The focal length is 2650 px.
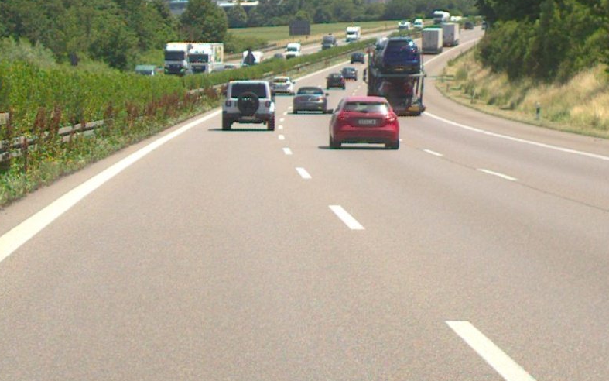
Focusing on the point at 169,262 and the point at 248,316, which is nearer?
the point at 248,316

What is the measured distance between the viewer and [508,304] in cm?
1928

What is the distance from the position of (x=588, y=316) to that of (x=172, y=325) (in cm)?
309

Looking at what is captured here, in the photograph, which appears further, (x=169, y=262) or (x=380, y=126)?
(x=380, y=126)

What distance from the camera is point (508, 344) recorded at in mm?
16329

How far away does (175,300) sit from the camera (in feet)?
63.7

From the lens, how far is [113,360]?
49.7ft

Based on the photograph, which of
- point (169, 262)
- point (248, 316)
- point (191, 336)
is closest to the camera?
point (191, 336)

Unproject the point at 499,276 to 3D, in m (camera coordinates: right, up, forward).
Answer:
(1.63, -0.72, 22.32)

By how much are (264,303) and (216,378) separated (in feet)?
15.7

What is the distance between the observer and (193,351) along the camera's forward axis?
51.5 feet

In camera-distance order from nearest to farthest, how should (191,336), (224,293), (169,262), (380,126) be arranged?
(191,336) < (224,293) < (169,262) < (380,126)

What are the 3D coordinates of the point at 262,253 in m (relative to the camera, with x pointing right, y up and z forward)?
(-0.39, -0.60, 25.07)

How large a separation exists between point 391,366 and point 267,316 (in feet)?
11.1

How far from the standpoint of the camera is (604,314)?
1876 centimetres

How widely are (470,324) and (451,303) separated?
149cm

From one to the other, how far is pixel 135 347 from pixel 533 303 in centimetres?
451

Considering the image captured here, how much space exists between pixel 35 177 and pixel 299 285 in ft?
53.8

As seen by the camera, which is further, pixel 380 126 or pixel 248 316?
pixel 380 126

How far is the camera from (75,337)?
649 inches

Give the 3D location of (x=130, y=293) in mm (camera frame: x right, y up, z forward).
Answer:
(-1296, -765, 19723)

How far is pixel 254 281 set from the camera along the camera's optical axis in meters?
21.5

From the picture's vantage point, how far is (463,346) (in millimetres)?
16219
